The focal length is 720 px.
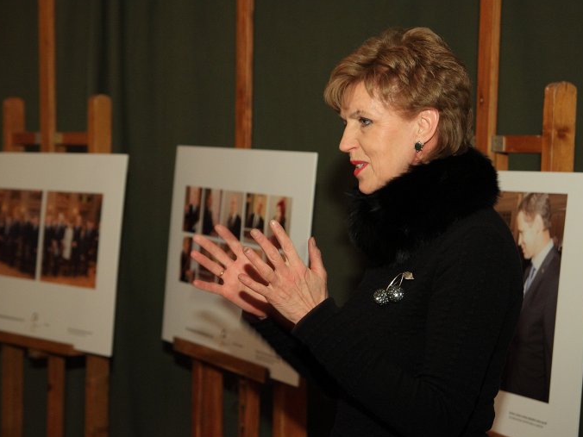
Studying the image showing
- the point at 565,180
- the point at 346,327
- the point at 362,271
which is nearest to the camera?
the point at 346,327

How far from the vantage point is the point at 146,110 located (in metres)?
3.18

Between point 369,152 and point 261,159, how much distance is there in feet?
3.19

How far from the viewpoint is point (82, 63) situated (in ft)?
11.2

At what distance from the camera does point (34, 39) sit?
362 cm

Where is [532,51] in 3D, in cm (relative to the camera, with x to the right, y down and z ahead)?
(69, -48, 206)

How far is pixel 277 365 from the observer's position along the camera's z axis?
2.35m

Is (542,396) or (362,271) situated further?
(362,271)

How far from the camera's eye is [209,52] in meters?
2.96

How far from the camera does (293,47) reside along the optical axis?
8.77 ft

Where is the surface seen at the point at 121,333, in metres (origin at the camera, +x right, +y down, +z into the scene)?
(-0.78, 0.53, 3.32)

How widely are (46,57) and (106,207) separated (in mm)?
808

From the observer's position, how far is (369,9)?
245 cm

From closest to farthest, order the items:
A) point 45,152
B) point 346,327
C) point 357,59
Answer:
point 346,327 → point 357,59 → point 45,152

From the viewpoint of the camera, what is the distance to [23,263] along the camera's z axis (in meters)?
3.05

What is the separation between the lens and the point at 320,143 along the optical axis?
2.64 m

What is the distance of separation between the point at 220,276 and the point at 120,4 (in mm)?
2044

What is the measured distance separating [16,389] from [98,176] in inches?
45.0

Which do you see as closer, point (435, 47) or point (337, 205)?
point (435, 47)

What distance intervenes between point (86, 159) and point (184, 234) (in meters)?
0.54

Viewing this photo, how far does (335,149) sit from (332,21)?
0.45 metres

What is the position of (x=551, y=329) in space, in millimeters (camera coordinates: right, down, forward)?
(656, 281, 1807)

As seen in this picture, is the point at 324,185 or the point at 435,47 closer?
the point at 435,47
